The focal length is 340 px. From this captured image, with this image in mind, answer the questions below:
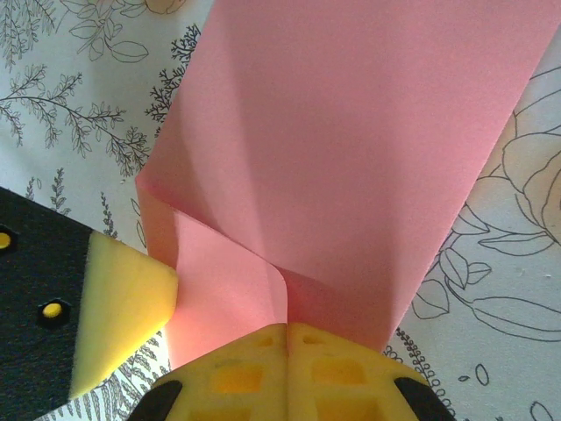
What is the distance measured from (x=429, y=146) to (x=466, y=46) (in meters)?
0.025

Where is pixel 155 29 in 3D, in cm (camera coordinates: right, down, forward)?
(-4.7, -6.7, 12.6)

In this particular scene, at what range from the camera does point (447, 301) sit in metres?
0.081

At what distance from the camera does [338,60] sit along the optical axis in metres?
0.095

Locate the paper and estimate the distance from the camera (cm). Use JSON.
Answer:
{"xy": [351, 149], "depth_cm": 9.2}

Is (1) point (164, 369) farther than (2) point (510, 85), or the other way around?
(1) point (164, 369)

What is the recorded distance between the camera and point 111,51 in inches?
5.31

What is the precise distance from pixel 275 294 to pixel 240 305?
12mm

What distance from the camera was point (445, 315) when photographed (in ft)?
0.264

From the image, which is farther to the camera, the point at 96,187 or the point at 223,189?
the point at 96,187

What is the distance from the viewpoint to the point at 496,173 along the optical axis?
0.257 feet

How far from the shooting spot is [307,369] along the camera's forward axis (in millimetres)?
66

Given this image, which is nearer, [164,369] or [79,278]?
[79,278]

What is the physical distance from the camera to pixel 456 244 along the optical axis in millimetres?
81

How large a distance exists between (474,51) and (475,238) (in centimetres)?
4.4

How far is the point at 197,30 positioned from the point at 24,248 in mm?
89

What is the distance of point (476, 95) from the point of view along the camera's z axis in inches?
3.15

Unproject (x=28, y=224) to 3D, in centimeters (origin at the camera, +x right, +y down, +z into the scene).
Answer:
(-5.0, 0.3, 6.6)
